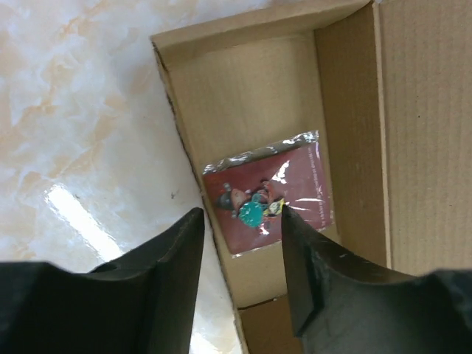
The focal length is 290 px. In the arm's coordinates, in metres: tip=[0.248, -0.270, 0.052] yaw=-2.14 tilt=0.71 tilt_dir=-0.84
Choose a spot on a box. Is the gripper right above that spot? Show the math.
Box: pixel (374, 75)
Spot straight below the gripper: (231, 200)
Gap right in the image ≈ 0.058 m
Gap up in the image ≈ 0.067 m
Image right, in the arm's axes = (cos(yaw), sin(yaw)) = (cos(-2.14), sin(-2.14)) = (-0.539, -0.842)
Image up, in the arm's axes = (-sin(yaw), cos(yaw)) = (0.842, -0.539)
Move = gap right * image right + gap up * image up = 0.058 * (-0.539, -0.842) + 0.067 * (0.842, -0.539) = (0.025, -0.085) m
Target = tip + move = (0.248, -0.270) + (0.025, -0.085) = (0.273, -0.355) m
Length of the move = sqrt(0.025^2 + (-0.085)^2) = 0.089 m
Lined up (within 0.02 m)? 0.089 >= 0.02, so no
